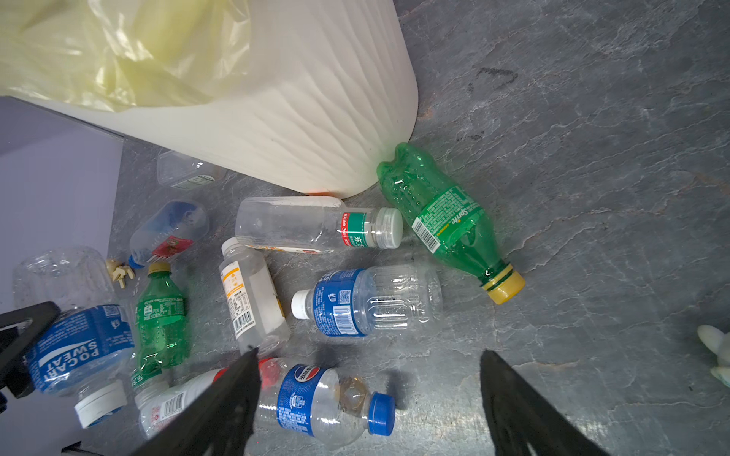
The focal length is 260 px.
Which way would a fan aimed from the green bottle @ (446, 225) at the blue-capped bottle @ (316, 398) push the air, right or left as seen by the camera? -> left
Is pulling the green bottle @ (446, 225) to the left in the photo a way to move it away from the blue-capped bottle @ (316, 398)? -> no
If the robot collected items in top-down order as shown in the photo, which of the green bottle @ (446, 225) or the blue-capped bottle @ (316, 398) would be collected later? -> the blue-capped bottle
